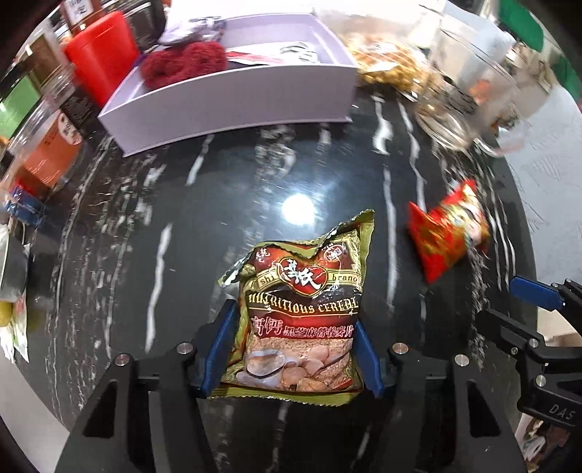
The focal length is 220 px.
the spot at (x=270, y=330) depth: 8.6 cm.
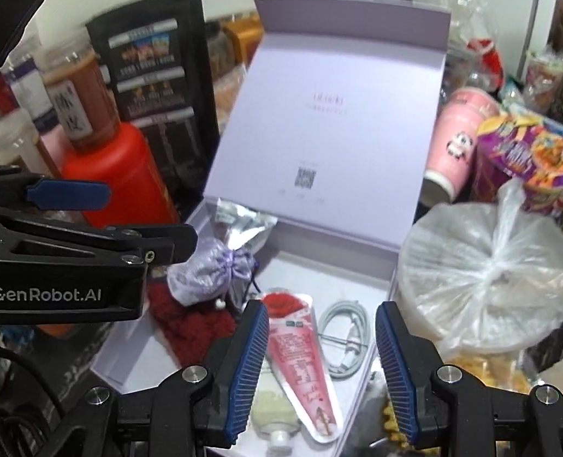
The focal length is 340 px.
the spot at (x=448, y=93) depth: 43.6 cm.
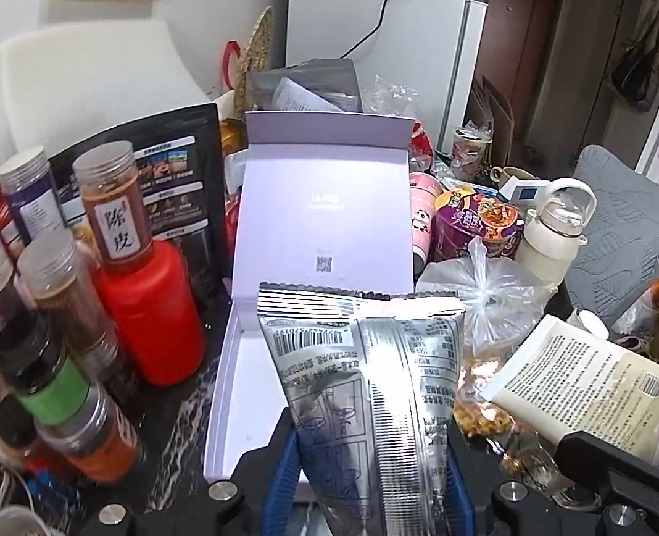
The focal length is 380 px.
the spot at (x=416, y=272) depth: 55.8 cm.
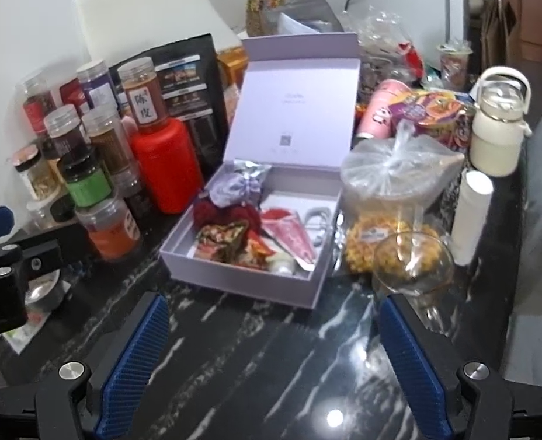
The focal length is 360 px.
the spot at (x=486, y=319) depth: 37.9 cm.
